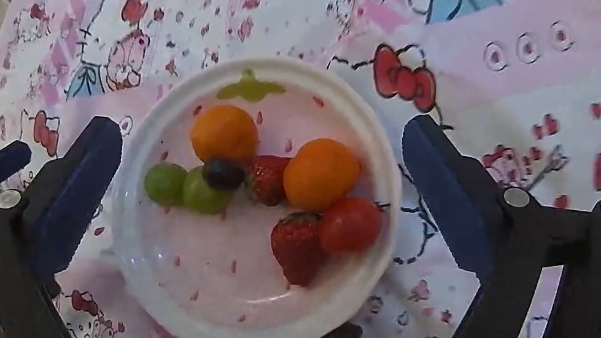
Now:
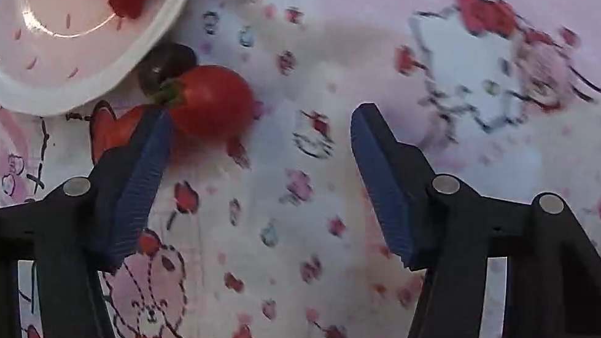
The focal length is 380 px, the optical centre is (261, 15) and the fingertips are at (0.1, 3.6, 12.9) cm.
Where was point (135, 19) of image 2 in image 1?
[307, 289]
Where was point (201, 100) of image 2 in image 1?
out of view
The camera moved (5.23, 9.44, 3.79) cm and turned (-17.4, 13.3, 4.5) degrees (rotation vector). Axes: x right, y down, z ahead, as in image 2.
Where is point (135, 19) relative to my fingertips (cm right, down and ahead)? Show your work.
In image 1: (307, 289)
Lens distortion: too large to triangulate
Depth: about 18.1 cm
Right of the camera: about -6.3 cm
Down from the camera: about 0.2 cm
From the fingertips = (right, down, depth) - fingertips = (-6.3, 0.2, 18.1) - (0.1, 3.6, 12.9) = (-6.4, -3.4, 5.2) cm
Would the fingertips close on that exact spot? no
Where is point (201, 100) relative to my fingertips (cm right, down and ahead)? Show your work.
In image 1: out of view, so can't triangulate
Depth: about 13.2 cm
Right of the camera = (x - centre x) * depth / focal length = (201 - 261) * 13.2 / 380 = -2.1 cm
Down from the camera = (y - centre y) * depth / focal length = (100 - 15) * 13.2 / 380 = 3.0 cm
From the fingertips = (right, down, depth) - fingertips = (-2.1, 3.0, 13.2) - (0.1, 3.6, 12.9) = (-2.2, -0.6, 0.3) cm
Would the fingertips close on that exact spot? maybe
